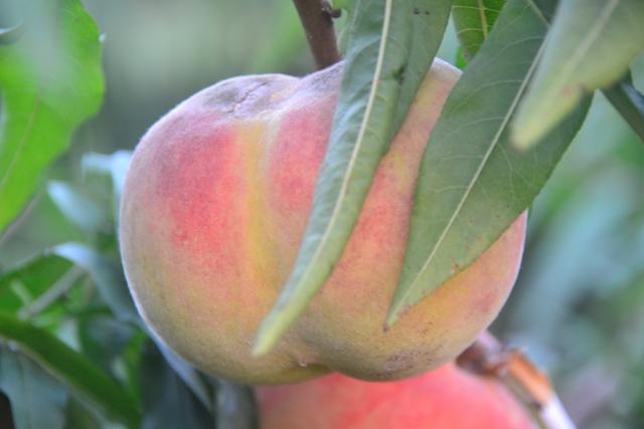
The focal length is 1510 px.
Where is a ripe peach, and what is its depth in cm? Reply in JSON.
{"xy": [256, 231], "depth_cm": 30.7}
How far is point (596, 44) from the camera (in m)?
0.255
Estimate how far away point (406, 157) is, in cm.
29.9
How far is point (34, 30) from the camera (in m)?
0.312
